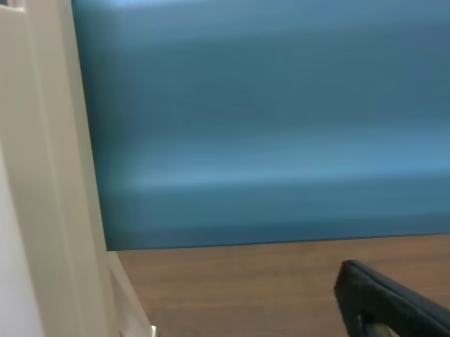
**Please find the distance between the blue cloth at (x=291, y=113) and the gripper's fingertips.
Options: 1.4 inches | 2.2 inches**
2.2 inches

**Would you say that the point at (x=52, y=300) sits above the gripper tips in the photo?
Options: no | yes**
no

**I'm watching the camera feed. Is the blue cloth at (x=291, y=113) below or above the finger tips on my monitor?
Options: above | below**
above

